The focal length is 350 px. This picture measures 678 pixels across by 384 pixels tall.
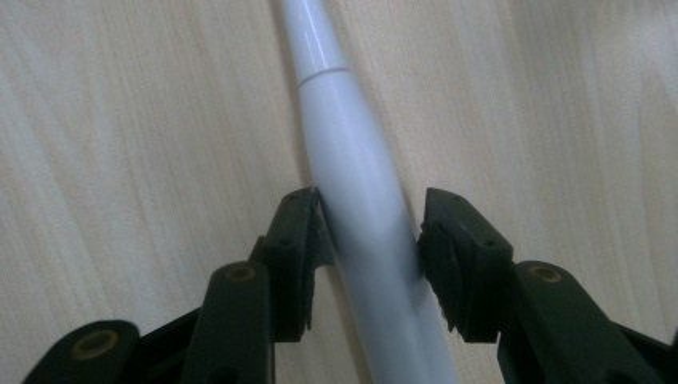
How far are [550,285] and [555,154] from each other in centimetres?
8.3

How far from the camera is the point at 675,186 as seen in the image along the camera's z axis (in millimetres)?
131

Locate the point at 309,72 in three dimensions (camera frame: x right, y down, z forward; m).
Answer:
(-0.008, -0.031, 0.091)

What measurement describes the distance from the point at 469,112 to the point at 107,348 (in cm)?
12.1

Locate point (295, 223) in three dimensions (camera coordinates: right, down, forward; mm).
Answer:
(-10, 7, 78)

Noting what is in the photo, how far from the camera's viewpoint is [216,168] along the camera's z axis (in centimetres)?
11.9

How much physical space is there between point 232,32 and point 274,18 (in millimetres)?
15

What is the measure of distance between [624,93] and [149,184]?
17.4 cm

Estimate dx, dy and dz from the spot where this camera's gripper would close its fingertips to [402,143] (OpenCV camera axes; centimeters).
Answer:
(1.4, -2.4, 1.1)

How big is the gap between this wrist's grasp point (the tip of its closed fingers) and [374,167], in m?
0.027

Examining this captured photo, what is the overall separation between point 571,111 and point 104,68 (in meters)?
0.165

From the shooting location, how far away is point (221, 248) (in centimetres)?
12.1

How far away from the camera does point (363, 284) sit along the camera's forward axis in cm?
8.9

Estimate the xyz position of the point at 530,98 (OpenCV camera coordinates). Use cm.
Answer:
(7.0, -3.4, 12.6)

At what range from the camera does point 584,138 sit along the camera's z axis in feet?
0.419

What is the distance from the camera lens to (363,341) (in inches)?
3.69

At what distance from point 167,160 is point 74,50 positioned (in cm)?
4.7

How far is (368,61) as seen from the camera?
121 mm

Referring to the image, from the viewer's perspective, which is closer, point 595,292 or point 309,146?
point 309,146

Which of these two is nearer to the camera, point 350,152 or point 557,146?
point 350,152

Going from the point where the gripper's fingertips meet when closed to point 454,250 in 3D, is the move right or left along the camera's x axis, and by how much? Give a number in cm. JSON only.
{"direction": "right", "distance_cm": 1.7}

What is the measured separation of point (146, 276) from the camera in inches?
4.71

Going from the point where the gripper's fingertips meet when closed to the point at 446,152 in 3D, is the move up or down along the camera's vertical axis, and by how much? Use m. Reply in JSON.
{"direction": "up", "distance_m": 0.021}

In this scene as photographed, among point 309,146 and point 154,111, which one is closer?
point 309,146

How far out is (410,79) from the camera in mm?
122
